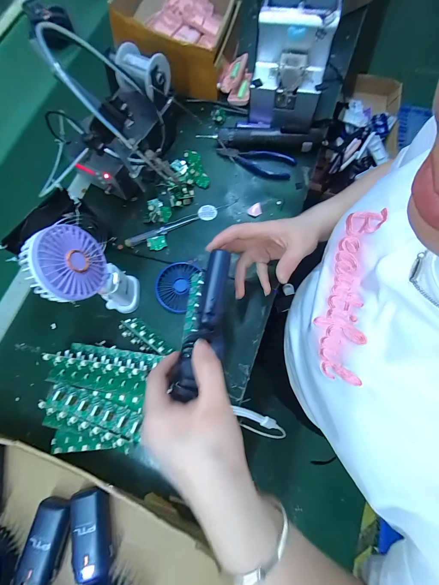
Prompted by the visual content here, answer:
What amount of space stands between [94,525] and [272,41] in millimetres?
774

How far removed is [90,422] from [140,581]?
21.3 centimetres

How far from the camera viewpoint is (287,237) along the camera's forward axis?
1.033 ft

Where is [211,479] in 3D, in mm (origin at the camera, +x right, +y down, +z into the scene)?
(-6, 141, 191)

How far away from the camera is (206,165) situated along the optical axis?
501 mm

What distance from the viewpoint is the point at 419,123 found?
0.916 metres

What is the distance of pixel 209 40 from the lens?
1.721 ft

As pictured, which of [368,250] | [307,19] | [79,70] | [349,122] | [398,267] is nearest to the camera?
[398,267]

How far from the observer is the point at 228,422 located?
0.201 m

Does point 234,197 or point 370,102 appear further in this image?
point 370,102

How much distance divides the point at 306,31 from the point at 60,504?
0.787 m

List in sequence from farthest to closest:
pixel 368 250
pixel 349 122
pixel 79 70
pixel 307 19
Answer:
1. pixel 349 122
2. pixel 79 70
3. pixel 307 19
4. pixel 368 250

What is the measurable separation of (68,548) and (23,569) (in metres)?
0.047

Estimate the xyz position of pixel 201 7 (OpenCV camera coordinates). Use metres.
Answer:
(-0.039, -0.607, 0.541)

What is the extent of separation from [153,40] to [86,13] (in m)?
0.668

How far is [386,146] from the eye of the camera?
2.775ft

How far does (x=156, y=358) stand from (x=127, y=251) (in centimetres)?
20.7

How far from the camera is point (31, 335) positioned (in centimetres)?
42.3

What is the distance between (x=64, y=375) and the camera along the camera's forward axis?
374 mm

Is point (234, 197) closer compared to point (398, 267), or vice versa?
point (398, 267)

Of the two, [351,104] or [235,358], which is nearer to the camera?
[235,358]

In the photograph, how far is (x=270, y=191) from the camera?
1.590ft

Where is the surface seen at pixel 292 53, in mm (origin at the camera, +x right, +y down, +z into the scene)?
(124, -410, 435)
